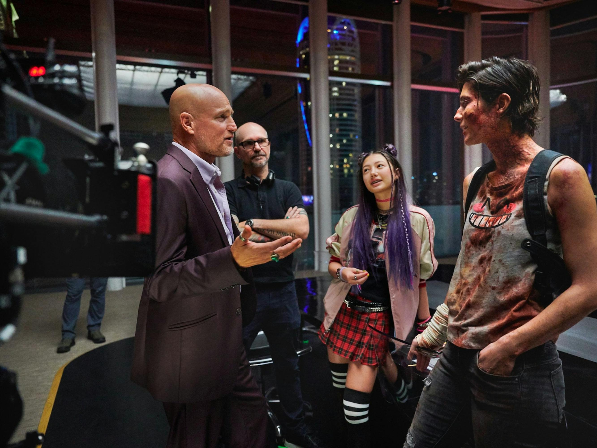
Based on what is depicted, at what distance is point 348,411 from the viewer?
6.31ft

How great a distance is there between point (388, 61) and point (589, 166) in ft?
14.7

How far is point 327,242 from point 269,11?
587 cm

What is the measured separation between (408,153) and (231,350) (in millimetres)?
6688

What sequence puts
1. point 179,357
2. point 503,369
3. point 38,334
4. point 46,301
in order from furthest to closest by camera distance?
point 46,301 > point 38,334 > point 179,357 > point 503,369

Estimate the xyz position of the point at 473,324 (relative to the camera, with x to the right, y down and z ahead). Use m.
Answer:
(0.49, 0.28, 1.16)

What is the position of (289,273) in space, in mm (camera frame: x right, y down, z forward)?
(-50, 288, 2412)

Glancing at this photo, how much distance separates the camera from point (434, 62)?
803 centimetres

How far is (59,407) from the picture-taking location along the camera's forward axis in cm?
263

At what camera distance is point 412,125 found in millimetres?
7938

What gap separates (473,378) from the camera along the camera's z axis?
114 centimetres

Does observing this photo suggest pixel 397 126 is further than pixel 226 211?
Yes

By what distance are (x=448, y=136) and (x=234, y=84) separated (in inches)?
176

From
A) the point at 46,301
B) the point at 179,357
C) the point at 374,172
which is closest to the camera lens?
the point at 179,357

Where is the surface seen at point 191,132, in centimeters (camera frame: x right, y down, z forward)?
(-37, -32, 146)

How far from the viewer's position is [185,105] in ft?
4.74

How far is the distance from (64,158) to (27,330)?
170 inches

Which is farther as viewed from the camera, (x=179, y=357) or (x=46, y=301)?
(x=46, y=301)

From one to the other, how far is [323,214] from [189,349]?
5.80m

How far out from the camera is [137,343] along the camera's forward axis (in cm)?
142

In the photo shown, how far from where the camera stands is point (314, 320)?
121 inches

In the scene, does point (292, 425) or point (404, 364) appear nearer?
point (404, 364)

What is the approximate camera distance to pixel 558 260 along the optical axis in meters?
1.01
